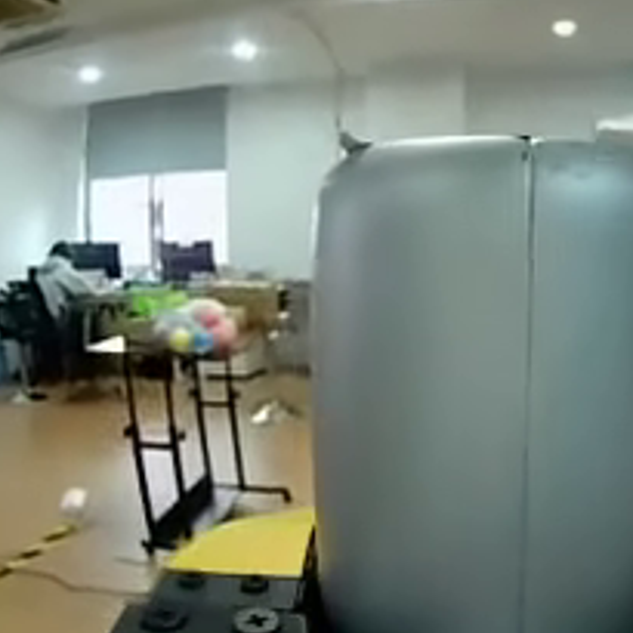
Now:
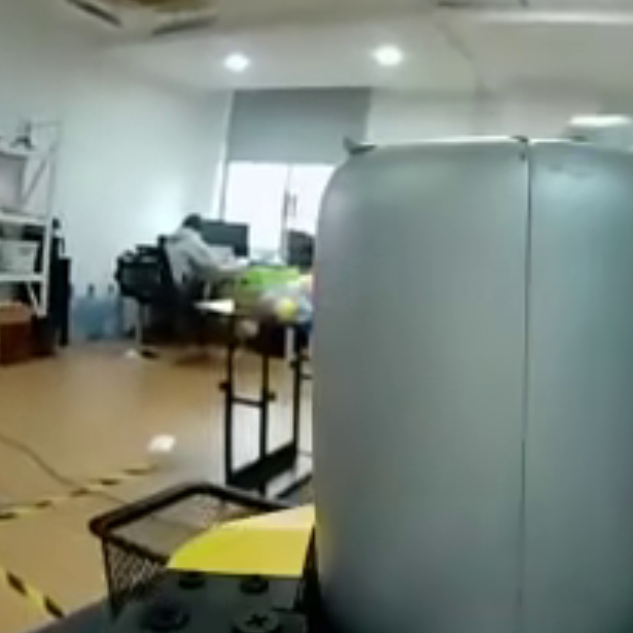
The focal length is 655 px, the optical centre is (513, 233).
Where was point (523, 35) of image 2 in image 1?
[383, 14]
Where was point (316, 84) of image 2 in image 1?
[172, 88]
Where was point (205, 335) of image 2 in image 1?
[92, 369]
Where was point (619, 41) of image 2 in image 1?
[482, 13]
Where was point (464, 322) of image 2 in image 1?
moved
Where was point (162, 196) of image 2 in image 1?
[26, 225]
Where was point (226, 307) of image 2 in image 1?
[118, 345]
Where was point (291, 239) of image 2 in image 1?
[164, 251]
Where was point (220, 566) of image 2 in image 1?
on the gripper
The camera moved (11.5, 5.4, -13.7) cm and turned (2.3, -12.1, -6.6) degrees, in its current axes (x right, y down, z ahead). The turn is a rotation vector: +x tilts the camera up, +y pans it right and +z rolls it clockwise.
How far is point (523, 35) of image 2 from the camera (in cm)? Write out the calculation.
Same point in image 1: (383, 14)
Lens distortion: too large to triangulate
Depth ~ 426.5 cm
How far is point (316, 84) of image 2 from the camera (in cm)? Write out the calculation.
Same point in image 1: (172, 88)
Lens distortion: too large to triangulate
Depth ~ 530.3 cm
